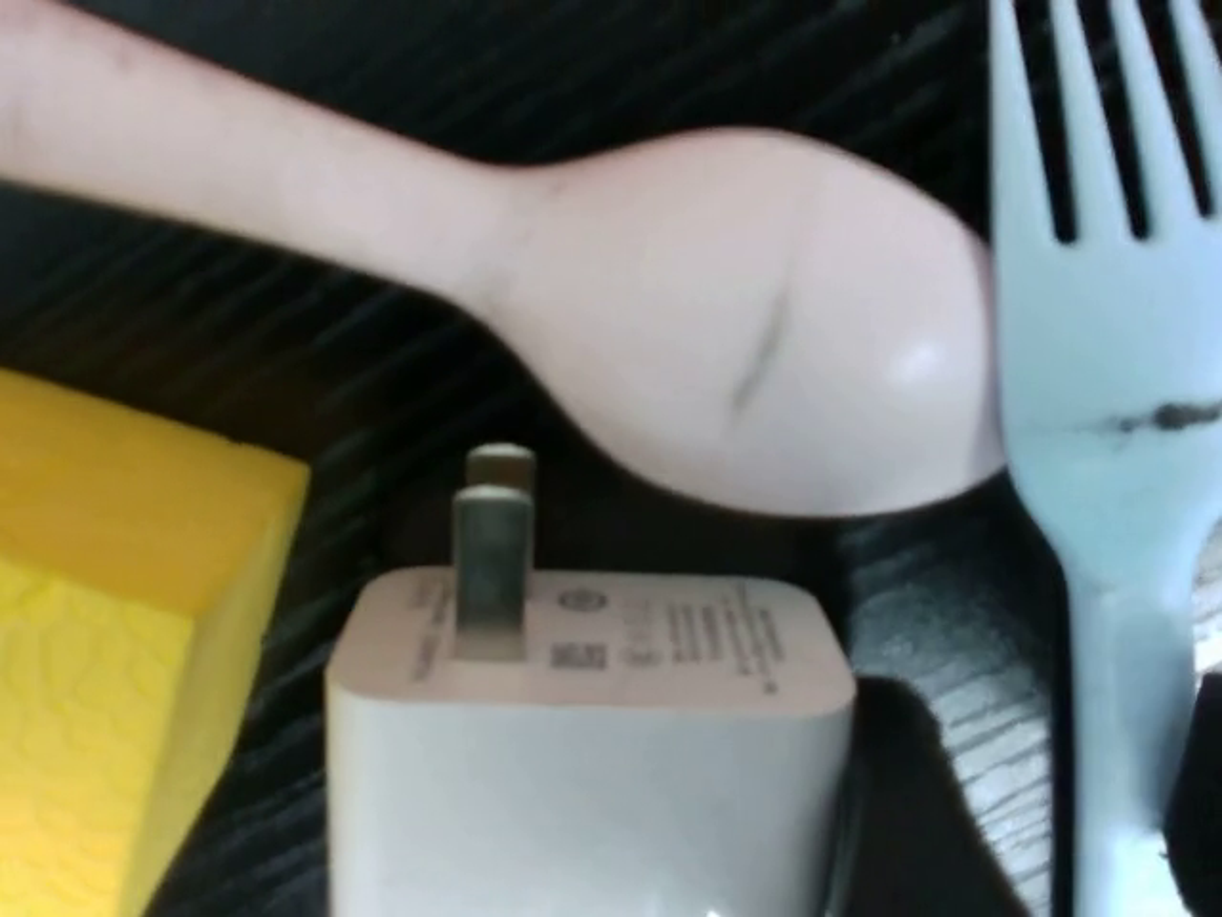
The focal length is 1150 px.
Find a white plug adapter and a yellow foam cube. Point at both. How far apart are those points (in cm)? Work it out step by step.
White plug adapter: at (594, 747), depth: about 9.5 cm
Yellow foam cube: at (115, 612), depth: about 8.6 cm
Offset in the image plane: about 3.8 cm
Depth offset = 9.5 - 8.6 = 0.9 cm
Distance = sqrt(offset in the image plane^2 + depth offset^2) = sqrt(3.8^2 + 0.9^2) = 3.9 cm
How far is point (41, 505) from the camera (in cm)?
9.4
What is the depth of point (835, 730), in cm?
9.6
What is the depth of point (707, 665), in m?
0.102
